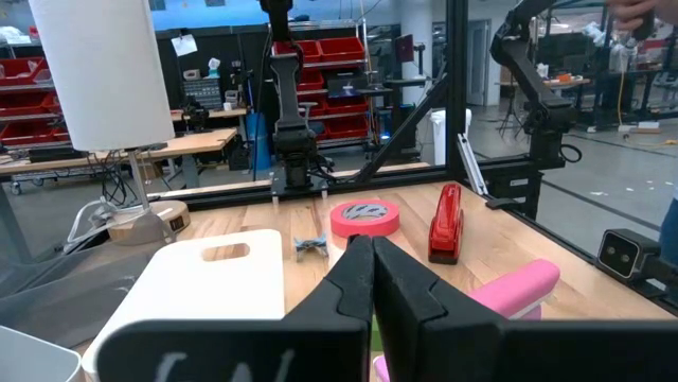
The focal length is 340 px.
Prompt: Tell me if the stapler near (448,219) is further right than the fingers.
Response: Yes.

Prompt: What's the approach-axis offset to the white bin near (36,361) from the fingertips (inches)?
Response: ~3.9 in.

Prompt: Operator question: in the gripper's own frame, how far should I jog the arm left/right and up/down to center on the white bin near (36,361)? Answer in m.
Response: Left 0.239 m, then down 0.148 m.

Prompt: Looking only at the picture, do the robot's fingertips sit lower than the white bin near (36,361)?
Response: No.

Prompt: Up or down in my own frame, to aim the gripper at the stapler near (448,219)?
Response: Down.

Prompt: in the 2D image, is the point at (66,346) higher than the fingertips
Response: No.

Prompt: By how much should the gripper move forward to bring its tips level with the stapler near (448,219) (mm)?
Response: ~350 mm.

